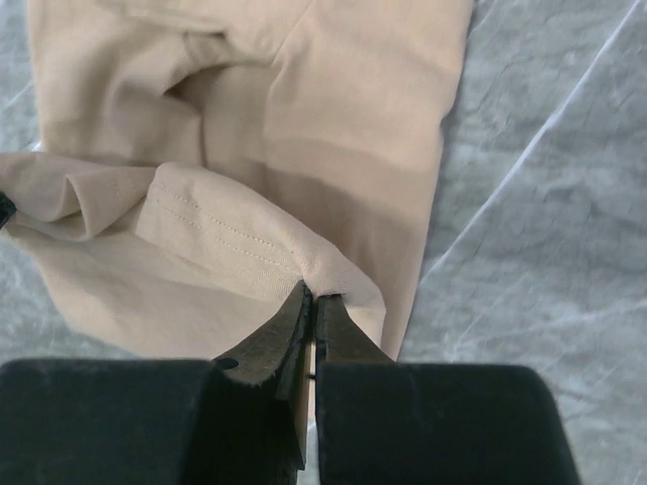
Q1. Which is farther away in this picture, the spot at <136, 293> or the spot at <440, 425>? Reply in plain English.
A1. The spot at <136, 293> is the more distant one.

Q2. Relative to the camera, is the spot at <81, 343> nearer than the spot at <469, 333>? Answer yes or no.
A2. No.

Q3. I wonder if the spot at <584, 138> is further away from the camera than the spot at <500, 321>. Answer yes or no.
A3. No.

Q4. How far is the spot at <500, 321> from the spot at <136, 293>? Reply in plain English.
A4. Roughly 0.201 m.

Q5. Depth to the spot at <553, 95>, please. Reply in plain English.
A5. I'd say 0.156 m.

